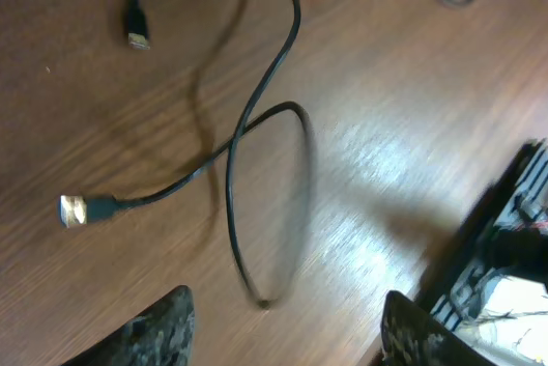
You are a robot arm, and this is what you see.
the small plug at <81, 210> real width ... 18mm
